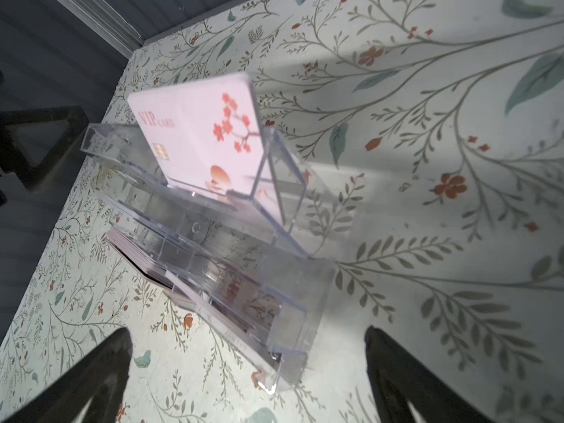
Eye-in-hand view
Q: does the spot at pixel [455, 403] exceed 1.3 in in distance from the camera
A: yes
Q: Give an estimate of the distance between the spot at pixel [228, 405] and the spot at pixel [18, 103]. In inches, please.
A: 24.2 in
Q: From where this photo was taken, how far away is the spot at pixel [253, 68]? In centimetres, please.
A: 24.7 cm
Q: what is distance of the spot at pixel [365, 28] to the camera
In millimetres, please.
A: 191 mm
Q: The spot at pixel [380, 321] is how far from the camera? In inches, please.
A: 5.3 in
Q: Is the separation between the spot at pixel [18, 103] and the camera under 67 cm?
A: yes
